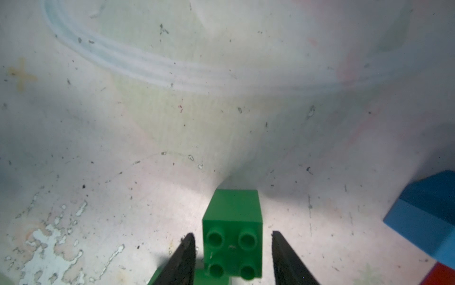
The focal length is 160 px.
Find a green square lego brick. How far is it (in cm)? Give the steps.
Pixel: (232, 237)
Endpoints: (203, 234), (262, 234)
Size in the image = 262 - 203 = 59 px
Actual size: about 3.1 cm
Depth = focal length * actual size / size in the image = 160 * 3.1 / 59 = 8.4 cm
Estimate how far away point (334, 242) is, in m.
0.122
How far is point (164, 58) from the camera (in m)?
0.117
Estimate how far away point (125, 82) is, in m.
0.122
